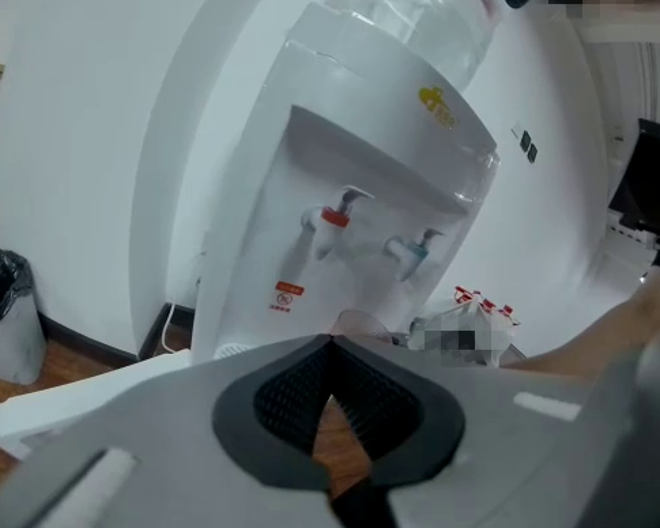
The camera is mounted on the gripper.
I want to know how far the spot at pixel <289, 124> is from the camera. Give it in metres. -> 0.14 metres
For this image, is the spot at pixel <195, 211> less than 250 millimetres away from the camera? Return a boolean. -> false
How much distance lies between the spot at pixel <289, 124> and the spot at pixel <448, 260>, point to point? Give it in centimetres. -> 26 centimetres
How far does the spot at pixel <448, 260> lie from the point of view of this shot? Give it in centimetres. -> 27 centimetres
